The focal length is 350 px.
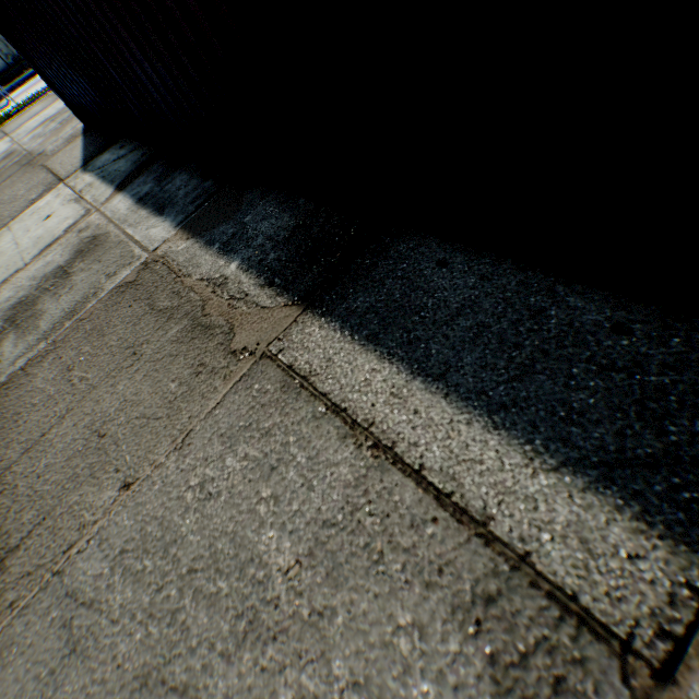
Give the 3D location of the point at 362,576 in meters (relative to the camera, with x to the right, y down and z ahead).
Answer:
(0.05, 0.84, 1.29)

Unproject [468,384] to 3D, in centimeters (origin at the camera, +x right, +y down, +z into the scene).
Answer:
(52, 16, 154)

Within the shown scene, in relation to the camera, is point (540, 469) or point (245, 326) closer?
point (540, 469)

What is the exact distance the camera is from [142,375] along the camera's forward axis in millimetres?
2340

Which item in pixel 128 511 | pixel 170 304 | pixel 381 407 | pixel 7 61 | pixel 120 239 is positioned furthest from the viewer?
pixel 7 61

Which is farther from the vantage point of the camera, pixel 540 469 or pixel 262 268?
pixel 262 268

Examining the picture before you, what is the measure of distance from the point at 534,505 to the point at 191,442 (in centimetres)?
165

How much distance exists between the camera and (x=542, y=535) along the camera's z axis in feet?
3.85

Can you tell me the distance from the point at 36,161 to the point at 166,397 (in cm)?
825

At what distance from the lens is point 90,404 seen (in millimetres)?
2363

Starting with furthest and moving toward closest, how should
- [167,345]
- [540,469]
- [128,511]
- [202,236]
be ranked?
[202,236] → [167,345] → [128,511] → [540,469]

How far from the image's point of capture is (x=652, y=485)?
3.76 ft

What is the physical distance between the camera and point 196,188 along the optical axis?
366 cm

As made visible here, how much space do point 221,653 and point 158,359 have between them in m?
1.71

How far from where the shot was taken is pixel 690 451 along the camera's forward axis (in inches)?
45.6

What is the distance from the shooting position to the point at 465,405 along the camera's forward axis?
58.8 inches

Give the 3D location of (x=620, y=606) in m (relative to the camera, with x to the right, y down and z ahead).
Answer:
(0.80, 0.76, 1.03)

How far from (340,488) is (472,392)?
70 cm

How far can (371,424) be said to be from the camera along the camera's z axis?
160cm

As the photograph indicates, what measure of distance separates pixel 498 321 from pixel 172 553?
1851 millimetres

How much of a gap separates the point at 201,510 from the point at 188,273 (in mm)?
1898

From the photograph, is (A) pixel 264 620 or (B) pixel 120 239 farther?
(B) pixel 120 239

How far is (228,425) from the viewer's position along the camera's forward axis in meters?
1.87
